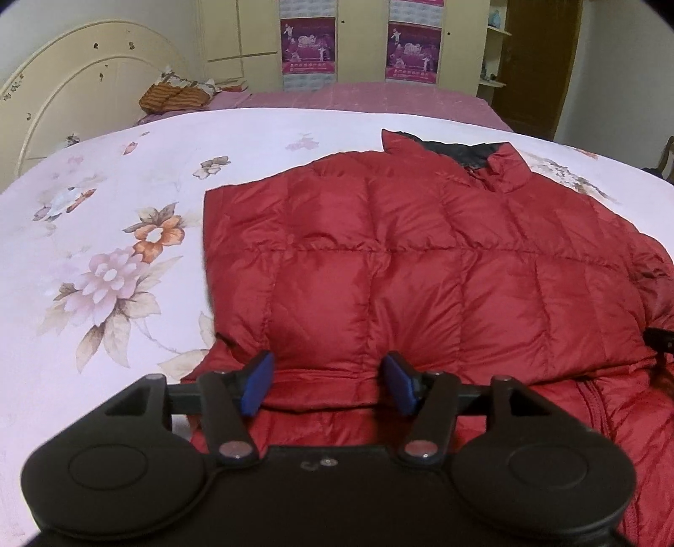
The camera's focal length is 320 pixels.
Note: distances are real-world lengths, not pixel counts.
distance from the spot at (450, 82) to the spot at (177, 187) is roughly 239.3 cm
distance from the spot at (496, 181) to the spot at (165, 122) is roughly 51.7 cm
distance from the spot at (113, 116) to the spot at (243, 132) is roughly 121.7 cm
The spot at (156, 306) lies at roughly 19.4 cm from the camera.
From where the picture was taken, the spot at (496, 181) is about 29.0 cm away.
The spot at (243, 132) has a depth from the camera of 39.7 cm.
